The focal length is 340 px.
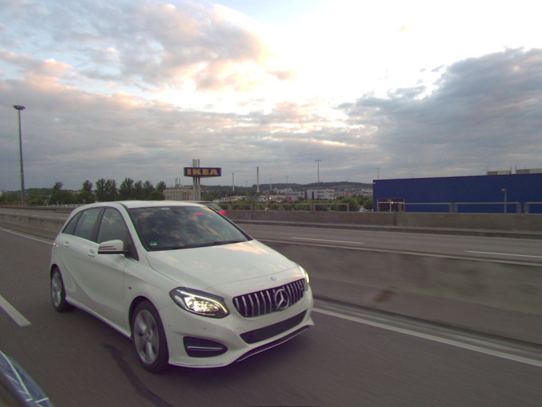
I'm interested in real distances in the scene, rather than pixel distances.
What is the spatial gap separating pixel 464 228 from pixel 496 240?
212 cm

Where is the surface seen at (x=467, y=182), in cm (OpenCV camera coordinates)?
(2688, -280, 4526)

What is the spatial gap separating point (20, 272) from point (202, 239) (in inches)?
225

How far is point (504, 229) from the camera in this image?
11918 millimetres

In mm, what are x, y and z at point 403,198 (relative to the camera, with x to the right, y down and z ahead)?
(20071, -723, 50514)

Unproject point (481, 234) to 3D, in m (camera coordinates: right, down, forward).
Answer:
(7.57, 1.08, 11.87)

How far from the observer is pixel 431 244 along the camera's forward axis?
10.2 m

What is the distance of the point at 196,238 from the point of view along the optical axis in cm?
508

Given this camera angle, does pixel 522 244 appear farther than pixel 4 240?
No

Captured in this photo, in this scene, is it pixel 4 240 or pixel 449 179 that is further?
pixel 449 179

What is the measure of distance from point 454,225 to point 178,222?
11.6 metres

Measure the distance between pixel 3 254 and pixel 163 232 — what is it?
925 cm

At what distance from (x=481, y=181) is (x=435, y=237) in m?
39.5

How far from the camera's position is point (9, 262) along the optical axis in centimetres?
955

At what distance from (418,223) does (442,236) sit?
6.42ft

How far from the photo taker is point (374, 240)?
11559 millimetres

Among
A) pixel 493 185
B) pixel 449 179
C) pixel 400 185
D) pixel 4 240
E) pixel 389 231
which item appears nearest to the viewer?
pixel 389 231

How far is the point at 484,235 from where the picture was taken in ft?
38.8

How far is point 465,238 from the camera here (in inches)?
444

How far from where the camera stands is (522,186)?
136 ft

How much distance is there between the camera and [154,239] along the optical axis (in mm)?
5177

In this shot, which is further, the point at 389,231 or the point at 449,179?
the point at 449,179

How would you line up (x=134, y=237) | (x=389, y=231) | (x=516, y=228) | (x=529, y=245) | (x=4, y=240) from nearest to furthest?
(x=134, y=237), (x=529, y=245), (x=516, y=228), (x=389, y=231), (x=4, y=240)
